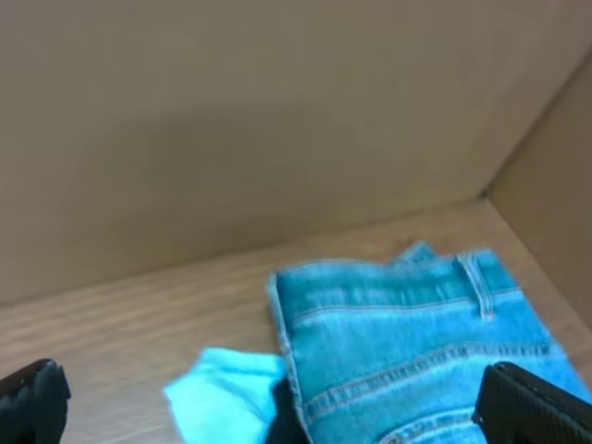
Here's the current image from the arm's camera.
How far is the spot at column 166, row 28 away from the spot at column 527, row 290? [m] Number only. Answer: 0.359
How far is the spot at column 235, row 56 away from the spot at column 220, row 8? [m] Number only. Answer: 0.027
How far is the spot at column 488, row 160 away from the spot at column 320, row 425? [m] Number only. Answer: 0.283
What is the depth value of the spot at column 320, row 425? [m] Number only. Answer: 0.250
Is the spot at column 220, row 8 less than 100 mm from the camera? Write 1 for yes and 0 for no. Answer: 0
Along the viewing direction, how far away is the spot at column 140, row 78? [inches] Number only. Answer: 8.3
